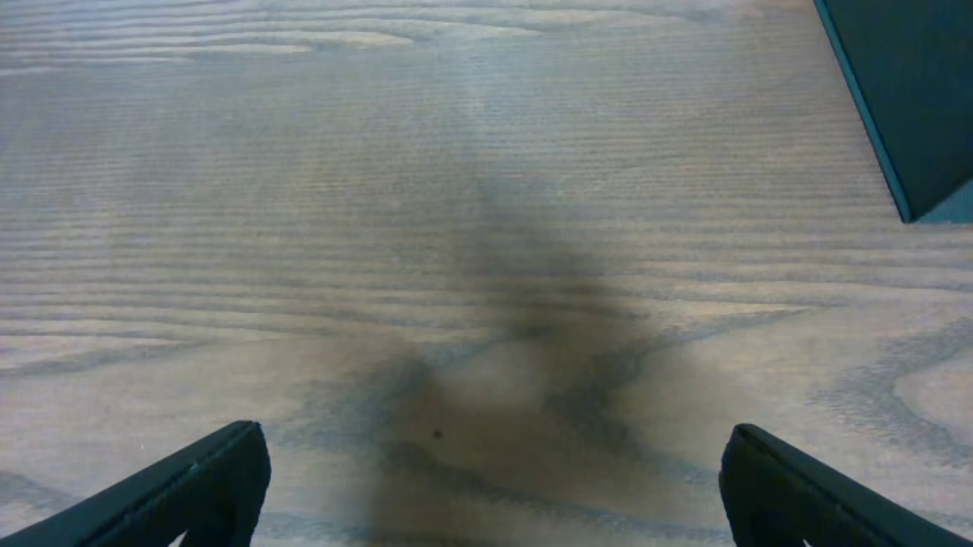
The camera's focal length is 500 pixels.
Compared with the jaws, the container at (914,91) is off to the right.
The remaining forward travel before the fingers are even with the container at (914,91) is 0.154 meters.
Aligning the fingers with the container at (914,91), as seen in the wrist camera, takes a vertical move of 0.050 meters up.
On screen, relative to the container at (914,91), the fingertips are lower.
